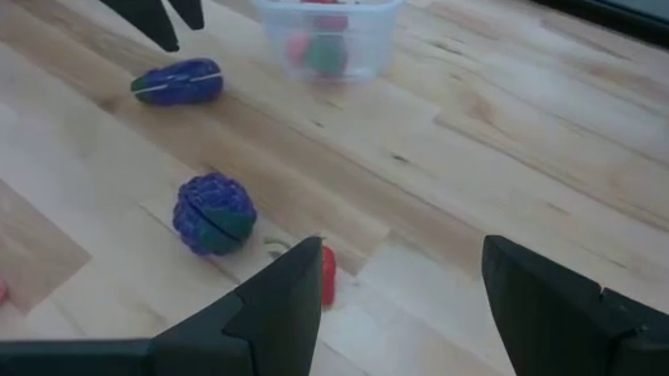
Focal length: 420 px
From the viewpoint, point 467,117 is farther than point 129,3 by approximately 8.0 cm.
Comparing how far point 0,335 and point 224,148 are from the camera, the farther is point 224,148.
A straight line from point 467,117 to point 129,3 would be 27.0 cm long.
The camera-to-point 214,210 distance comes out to 24.9 cm.
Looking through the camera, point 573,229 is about 29.2 cm away.
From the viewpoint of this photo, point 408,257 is 28.2 cm away.
